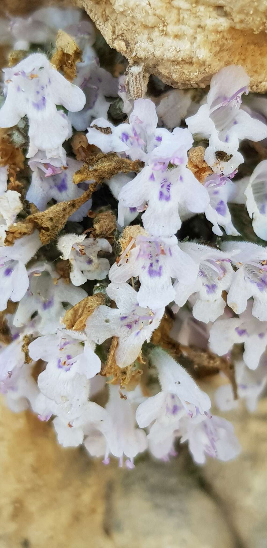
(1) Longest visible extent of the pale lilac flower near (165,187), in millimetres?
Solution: Approximately 12 mm
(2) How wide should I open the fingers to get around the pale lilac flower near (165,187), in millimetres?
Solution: Approximately 8 mm
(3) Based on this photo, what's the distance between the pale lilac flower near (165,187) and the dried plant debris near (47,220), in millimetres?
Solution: Approximately 16 mm
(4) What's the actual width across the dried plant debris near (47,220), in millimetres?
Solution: Approximately 3 mm
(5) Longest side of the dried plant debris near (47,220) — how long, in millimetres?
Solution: Approximately 13 mm
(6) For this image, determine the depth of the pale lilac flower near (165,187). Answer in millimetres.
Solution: Approximately 59 mm
